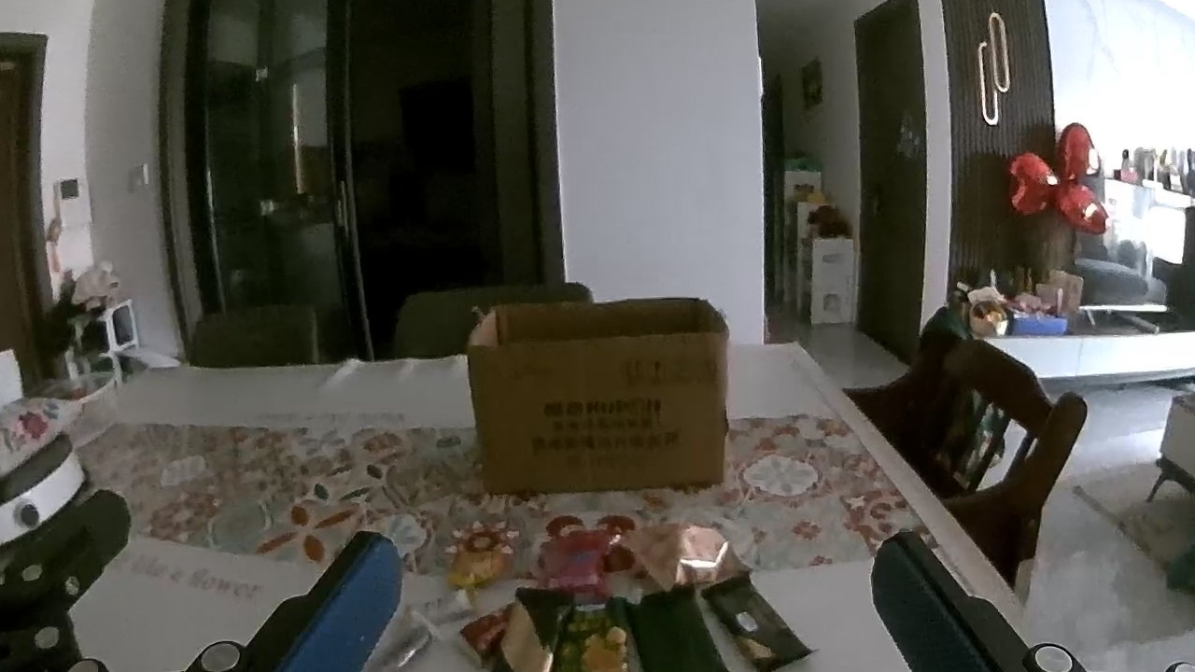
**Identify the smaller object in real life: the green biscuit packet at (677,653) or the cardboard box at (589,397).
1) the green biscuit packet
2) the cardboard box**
1)

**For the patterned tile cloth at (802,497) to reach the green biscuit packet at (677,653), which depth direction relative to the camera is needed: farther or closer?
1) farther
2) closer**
2)

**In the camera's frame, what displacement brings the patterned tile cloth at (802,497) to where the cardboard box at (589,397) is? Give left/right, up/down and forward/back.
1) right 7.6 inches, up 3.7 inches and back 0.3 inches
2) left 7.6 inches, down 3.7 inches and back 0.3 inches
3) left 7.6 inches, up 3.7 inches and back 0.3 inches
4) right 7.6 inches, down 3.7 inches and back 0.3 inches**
3)

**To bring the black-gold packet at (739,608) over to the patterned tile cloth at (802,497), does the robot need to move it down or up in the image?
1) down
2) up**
2)

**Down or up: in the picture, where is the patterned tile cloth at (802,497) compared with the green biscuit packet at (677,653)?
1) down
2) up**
2)

